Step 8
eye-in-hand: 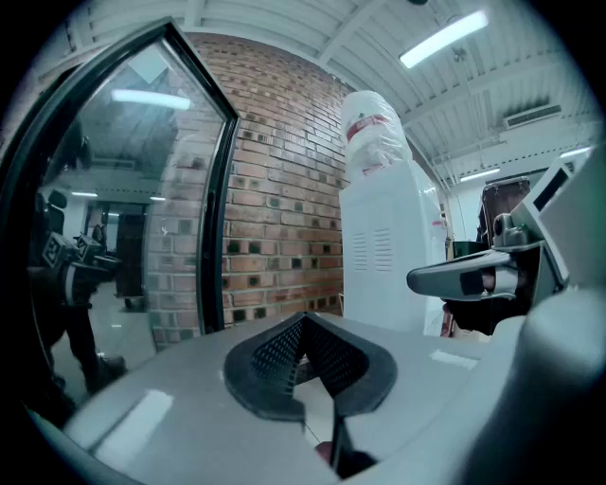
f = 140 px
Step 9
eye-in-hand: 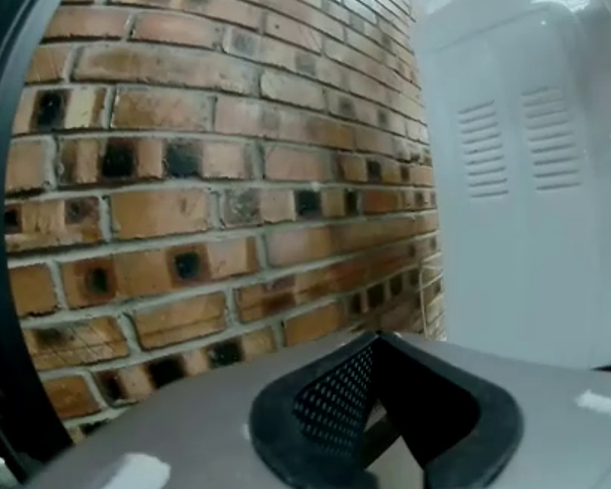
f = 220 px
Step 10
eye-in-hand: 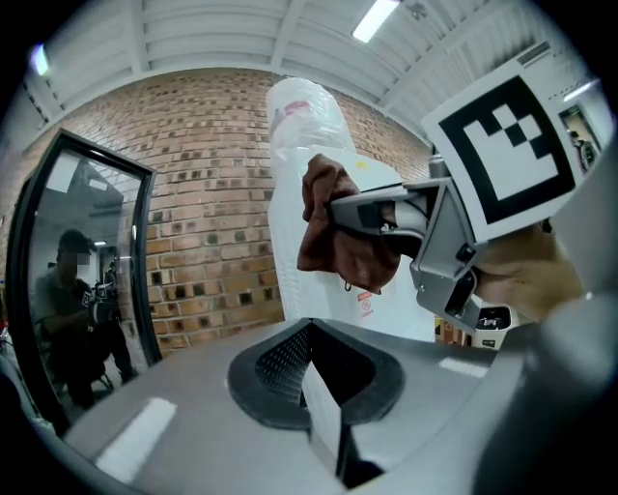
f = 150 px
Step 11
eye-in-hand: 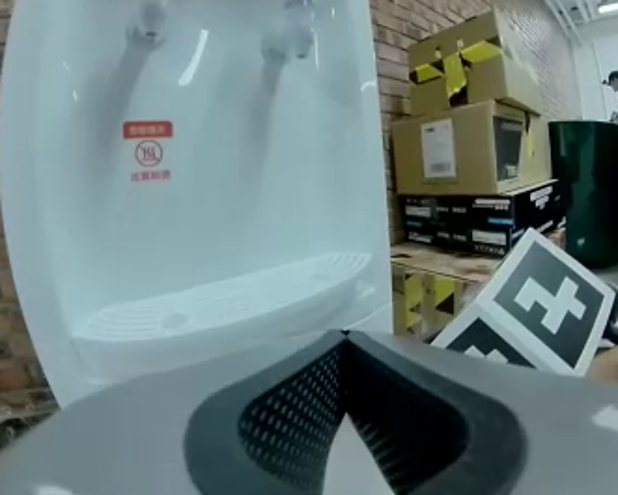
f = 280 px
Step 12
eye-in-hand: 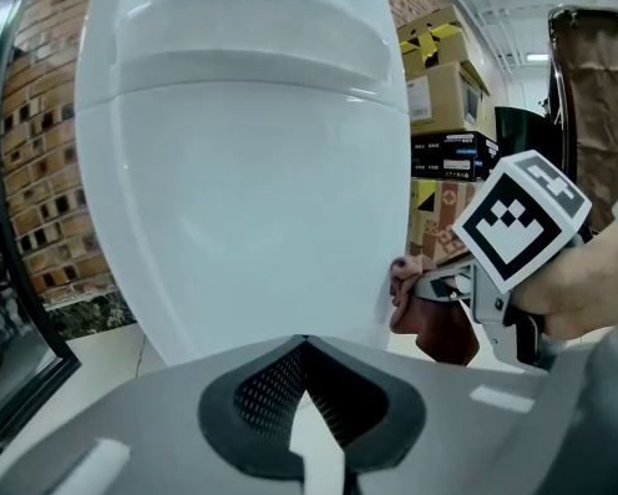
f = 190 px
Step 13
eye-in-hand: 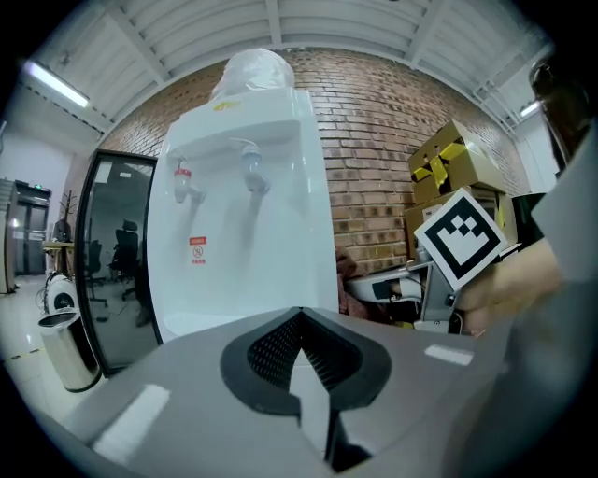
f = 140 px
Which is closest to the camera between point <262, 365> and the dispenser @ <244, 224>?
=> point <262, 365>
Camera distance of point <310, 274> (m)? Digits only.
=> 0.182
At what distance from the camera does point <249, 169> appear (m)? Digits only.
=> 0.152
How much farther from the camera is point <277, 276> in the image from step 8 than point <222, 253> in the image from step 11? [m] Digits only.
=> 0.307
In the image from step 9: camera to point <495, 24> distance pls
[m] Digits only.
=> 0.131
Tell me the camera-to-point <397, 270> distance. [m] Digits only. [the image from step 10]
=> 0.282
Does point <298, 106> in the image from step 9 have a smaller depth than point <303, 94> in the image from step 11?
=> no
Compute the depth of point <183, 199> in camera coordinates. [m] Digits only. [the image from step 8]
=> 0.237
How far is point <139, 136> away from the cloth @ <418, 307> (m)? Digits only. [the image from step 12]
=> 0.302
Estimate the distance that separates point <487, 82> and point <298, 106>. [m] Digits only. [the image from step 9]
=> 0.273
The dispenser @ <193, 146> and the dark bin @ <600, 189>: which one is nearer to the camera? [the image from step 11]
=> dispenser
